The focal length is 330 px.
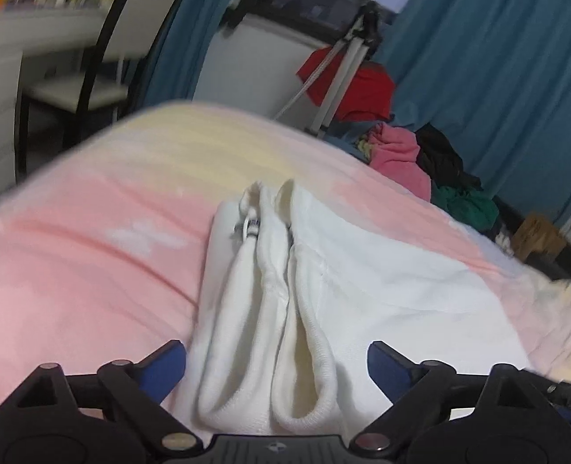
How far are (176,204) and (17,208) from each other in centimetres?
17.6

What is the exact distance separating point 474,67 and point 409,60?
0.36 m

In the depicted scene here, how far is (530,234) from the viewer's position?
1.43 m

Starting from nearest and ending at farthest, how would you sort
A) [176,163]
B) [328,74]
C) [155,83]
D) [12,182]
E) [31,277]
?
[31,277] → [176,163] → [12,182] → [328,74] → [155,83]

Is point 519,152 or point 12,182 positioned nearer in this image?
point 12,182

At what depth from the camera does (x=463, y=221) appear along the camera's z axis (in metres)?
1.22

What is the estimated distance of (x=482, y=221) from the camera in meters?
1.20

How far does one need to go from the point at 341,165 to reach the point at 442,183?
3.085 ft

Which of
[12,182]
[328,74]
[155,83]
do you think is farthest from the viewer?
[155,83]

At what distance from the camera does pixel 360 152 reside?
1.38 m

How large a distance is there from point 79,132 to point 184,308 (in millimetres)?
1148

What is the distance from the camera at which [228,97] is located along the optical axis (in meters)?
1.69

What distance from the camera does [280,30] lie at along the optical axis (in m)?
1.48

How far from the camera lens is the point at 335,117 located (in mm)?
1302

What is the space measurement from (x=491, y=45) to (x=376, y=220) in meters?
1.55

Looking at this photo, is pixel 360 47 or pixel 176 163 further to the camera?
pixel 360 47

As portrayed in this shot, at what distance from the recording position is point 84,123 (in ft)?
3.40

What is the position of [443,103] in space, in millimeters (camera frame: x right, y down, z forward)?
(817, -676, 1467)

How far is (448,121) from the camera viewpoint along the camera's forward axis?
1513mm

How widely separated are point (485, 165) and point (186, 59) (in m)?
1.71

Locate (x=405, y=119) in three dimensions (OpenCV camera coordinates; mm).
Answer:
(594, -560, 1481)

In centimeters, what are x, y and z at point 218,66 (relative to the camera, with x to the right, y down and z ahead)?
(-35.6, -91.3, 160.9)

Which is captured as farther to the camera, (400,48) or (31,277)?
(400,48)
